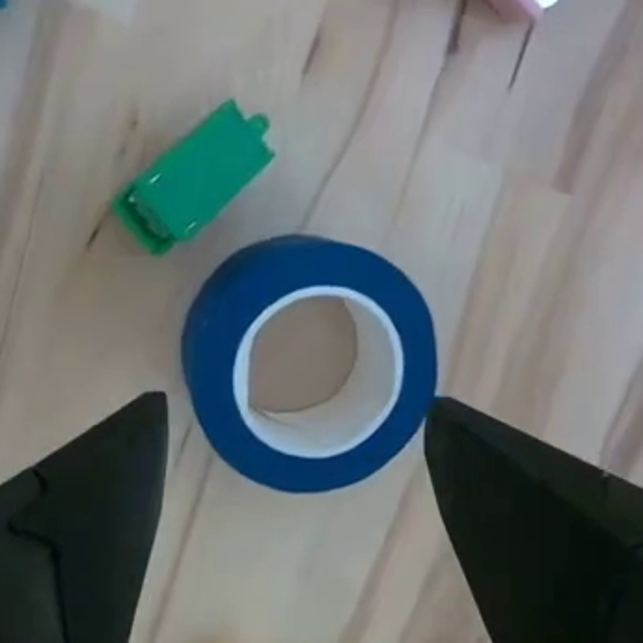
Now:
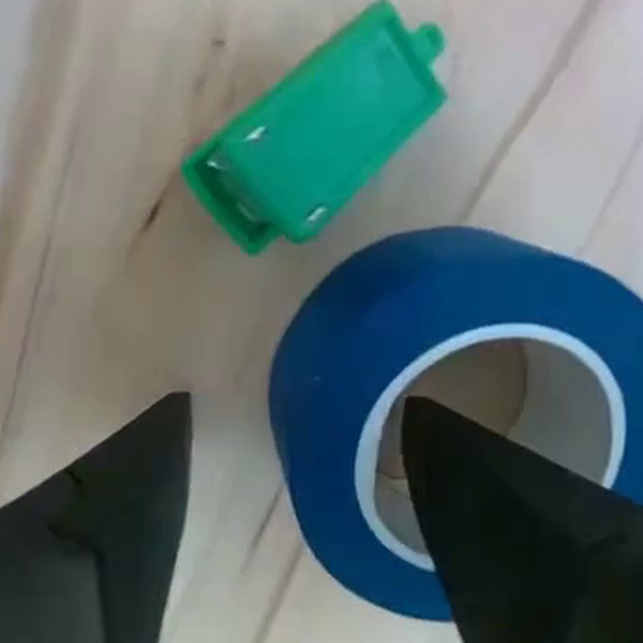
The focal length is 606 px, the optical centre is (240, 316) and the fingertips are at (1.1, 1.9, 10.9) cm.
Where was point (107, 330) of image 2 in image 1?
[64, 314]
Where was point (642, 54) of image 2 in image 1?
[403, 125]
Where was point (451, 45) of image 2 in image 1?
[276, 125]
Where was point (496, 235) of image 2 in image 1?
[317, 240]
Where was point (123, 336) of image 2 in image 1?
[76, 317]
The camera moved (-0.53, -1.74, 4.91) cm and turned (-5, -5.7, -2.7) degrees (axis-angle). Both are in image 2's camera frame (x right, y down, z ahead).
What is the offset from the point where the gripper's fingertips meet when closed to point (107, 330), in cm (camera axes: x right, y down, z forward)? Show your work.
In image 1: (64, 314)
Lens distortion: small
Corrected for the turn = (64, 314) rotated by (5, 5.7, 2.7) degrees = (129, 255)
Disparity in y = 255 - 330 = -75 px
Pixels from centre = 255 - 316 = -61 px
Depth = (focal length * move down - pixels from centre * move ahead) / disparity = (606 * (-1.74) - (-61) * 4.91) / (-75) = (-1054.44 - (-299.51)) / (-75) = -754.93 / (-75) = 10.1 cm
Right of the camera = (x - centre x) * depth / focal length = (107 - 240) * 10.1 / 606 = -2.2 cm
Down from the camera = (y - centre y) * depth / focal length = (330 - 316) * 10.1 / 606 = 0.2 cm
From the fingertips = (right, down, depth) - fingertips = (-2.2, 0.2, 10.1) - (1.1, 1.9, 10.9) = (-3.3, -1.7, -0.8) cm
Is that point where the fingertips would close? no
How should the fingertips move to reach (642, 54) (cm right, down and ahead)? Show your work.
In image 1: (403, 125)
Lens distortion: small
Corrected for the turn = (403, 125) rotated by (5, 5.7, 2.7) degrees = (487, 67)
Disparity in x = 487 - 642 = -155 px
Pixels from centre = 487 - 240 = 247 px
Depth = (focal length * move right - pixels from centre * move ahead) / disparity = (606 * (-0.53) - 247 * 4.91) / (-155) = (-321.18 - 1212.77) / (-155) = -1533.95 / (-155) = 9.9 cm
Right of the camera = (x - centre x) * depth / focal length = (642 - 240) * 9.9 / 606 = 6.6 cm
Down from the camera = (y - centre y) * depth / focal length = (54 - 316) * 9.9 / 606 = -4.3 cm
From the fingertips = (right, down, depth) - fingertips = (6.6, -4.3, 9.9) - (1.1, 1.9, 10.9) = (5.5, -6.2, -1.0) cm
Is that point where the fingertips would close? no
